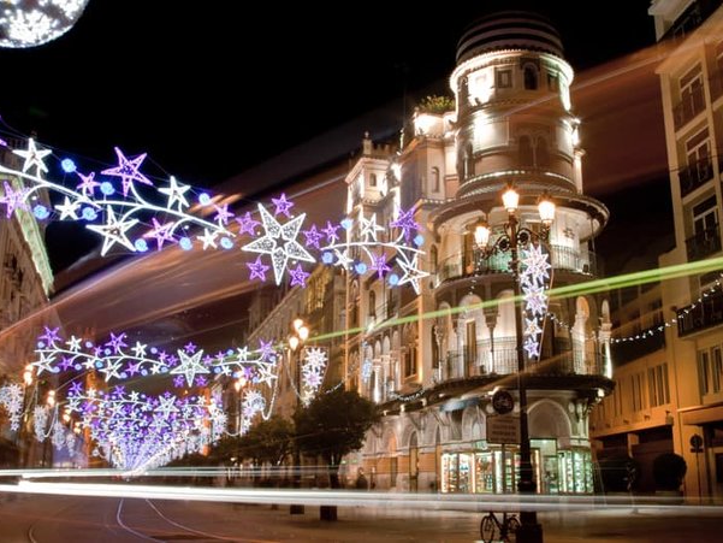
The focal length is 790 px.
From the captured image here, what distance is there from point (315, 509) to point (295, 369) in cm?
3434

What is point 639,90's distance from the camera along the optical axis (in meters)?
38.7

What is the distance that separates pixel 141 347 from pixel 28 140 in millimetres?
17045

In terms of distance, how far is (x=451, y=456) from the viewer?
117 ft

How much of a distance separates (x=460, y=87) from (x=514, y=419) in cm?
2651

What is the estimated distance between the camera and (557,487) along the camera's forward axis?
31.9 metres

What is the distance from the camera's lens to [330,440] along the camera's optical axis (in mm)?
30447

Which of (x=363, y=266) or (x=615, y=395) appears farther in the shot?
(x=615, y=395)

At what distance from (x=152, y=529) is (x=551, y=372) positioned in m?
17.9

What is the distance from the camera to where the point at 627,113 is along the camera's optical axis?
39.2 meters

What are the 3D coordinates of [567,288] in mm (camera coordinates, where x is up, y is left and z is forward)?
(-733, -8948, 33791)

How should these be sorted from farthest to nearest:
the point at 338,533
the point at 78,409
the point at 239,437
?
the point at 78,409
the point at 239,437
the point at 338,533

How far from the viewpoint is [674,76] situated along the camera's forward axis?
3554 cm

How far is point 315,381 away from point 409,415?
32.7ft

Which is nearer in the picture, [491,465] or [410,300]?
[491,465]

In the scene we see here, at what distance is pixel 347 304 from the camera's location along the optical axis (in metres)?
52.6

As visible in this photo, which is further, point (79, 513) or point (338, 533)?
point (79, 513)

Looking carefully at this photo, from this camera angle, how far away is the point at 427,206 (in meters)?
39.2

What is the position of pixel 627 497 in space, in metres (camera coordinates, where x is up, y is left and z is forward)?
(-7.98, -9.37, 27.27)

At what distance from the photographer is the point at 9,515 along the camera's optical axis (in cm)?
2697

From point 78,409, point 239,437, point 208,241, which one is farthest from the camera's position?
point 78,409

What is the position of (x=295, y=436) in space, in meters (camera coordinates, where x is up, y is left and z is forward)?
(-6.97, 2.78, 33.53)

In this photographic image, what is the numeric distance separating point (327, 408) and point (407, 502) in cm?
682
